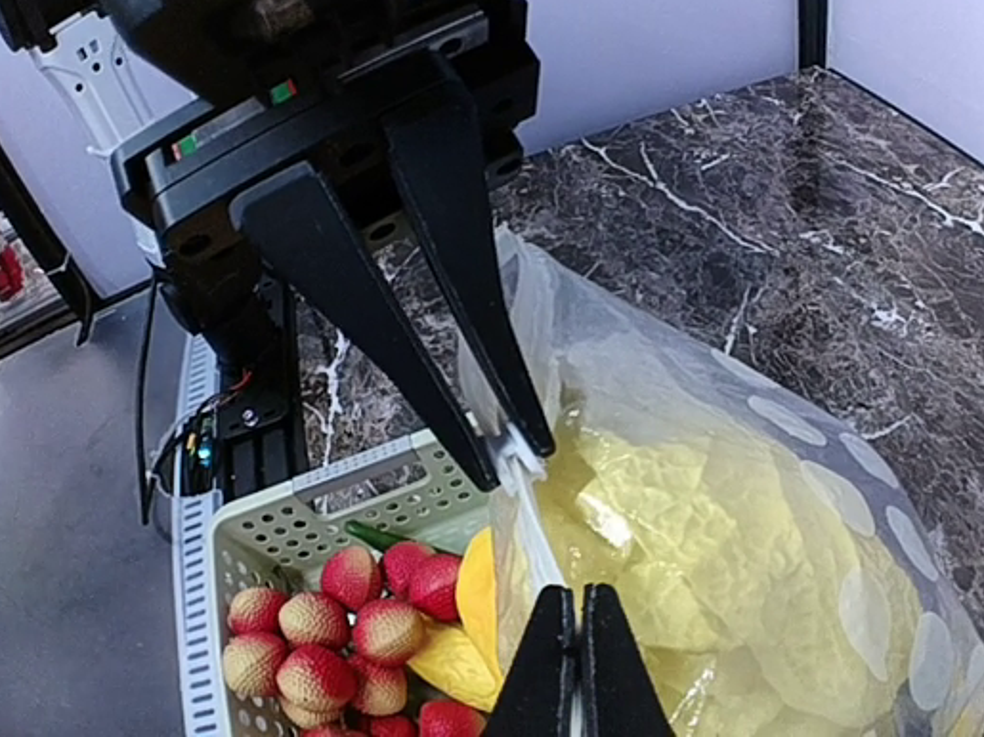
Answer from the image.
<question>Distance, please: fingertips to the bag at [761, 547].</question>
<answer>~0.058 meters</answer>
